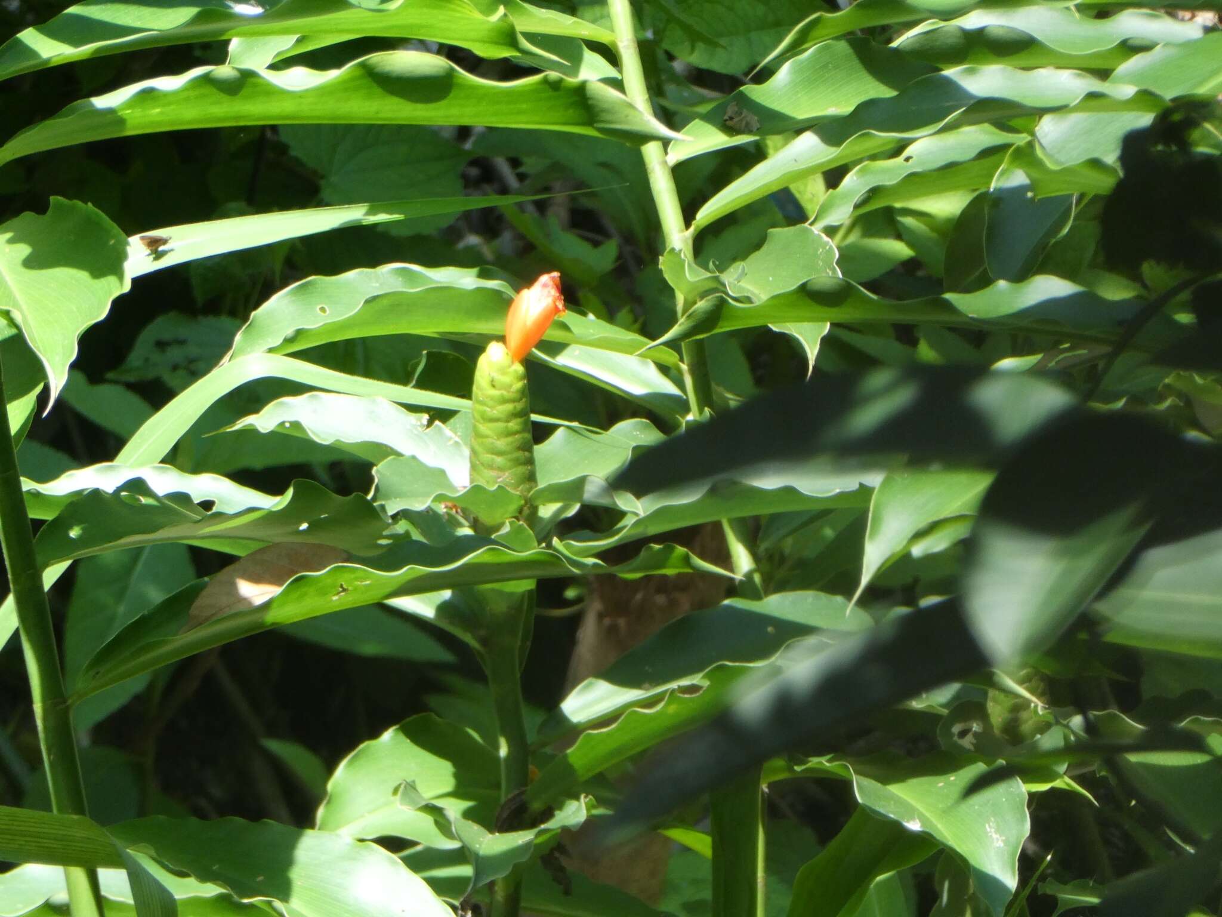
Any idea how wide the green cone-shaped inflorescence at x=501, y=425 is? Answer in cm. 2.6cm
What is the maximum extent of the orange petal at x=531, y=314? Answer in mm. 44mm
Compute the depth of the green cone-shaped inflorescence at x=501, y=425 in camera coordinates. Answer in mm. 801mm
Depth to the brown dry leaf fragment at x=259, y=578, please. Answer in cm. 86.1cm
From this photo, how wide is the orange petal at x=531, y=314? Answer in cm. 2.0cm
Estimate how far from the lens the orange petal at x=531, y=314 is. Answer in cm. 81.7cm
